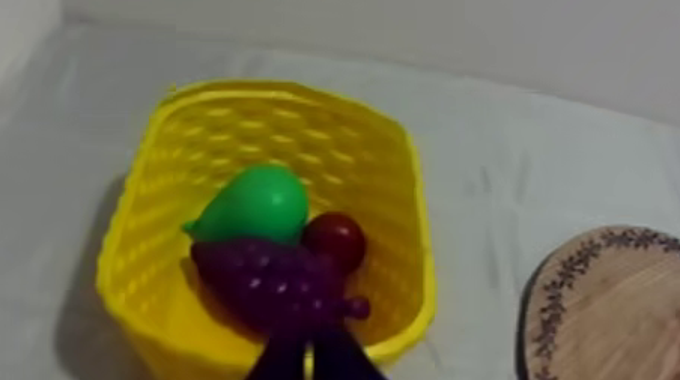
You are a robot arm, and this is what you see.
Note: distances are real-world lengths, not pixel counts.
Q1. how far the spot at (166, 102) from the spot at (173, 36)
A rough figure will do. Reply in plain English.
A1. Straight-line distance, the spot at (166, 102) to the spot at (173, 36): 317 millimetres.

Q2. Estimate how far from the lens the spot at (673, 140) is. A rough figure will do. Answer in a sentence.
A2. From where the picture was taken, the spot at (673, 140) is about 658 millimetres away.

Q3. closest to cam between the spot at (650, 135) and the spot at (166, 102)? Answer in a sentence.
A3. Depth-wise, of the spot at (650, 135) and the spot at (166, 102), the nearer is the spot at (166, 102).

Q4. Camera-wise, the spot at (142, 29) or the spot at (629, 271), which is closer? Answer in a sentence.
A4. Out of the spot at (142, 29) and the spot at (629, 271), closest to the camera is the spot at (629, 271).

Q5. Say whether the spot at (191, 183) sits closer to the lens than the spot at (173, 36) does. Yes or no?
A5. yes

